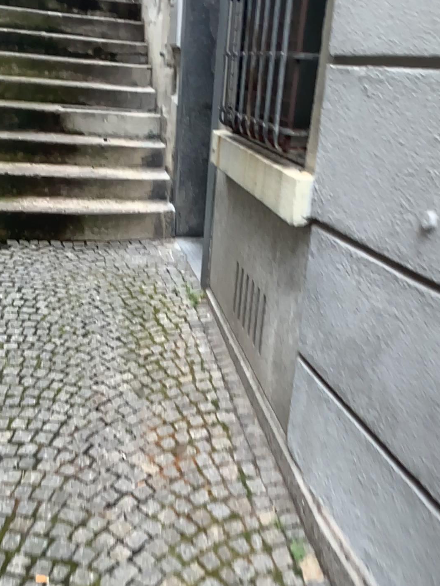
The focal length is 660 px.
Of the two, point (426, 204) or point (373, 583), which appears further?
point (373, 583)

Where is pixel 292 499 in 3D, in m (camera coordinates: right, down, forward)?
(0.21, 0.60, 1.92)

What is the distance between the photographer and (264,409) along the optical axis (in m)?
2.24

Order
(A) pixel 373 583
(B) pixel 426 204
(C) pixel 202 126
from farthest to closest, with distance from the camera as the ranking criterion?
1. (C) pixel 202 126
2. (A) pixel 373 583
3. (B) pixel 426 204

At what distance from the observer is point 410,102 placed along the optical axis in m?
1.33

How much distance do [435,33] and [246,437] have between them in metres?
1.39

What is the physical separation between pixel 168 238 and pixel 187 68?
1085mm

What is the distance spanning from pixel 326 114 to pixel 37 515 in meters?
1.31

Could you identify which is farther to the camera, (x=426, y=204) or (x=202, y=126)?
(x=202, y=126)

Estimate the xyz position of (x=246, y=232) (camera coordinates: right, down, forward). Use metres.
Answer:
(0.10, -0.23, 2.52)

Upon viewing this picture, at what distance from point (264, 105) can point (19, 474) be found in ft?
4.49

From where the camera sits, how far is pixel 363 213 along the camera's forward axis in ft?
4.97

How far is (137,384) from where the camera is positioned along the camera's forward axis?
2484 millimetres

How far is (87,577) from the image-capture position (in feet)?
5.33

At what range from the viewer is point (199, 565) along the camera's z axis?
1.69 metres

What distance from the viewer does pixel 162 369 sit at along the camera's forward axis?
2.60m

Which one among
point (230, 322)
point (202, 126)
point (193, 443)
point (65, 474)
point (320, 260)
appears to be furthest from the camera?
point (202, 126)

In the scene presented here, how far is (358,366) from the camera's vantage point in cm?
156

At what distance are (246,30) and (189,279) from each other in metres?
1.46

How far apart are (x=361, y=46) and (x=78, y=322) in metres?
1.84

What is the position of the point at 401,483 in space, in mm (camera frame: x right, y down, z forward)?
(381, 401, 1379)

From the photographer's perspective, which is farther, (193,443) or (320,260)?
(193,443)

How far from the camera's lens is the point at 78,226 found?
4.18m
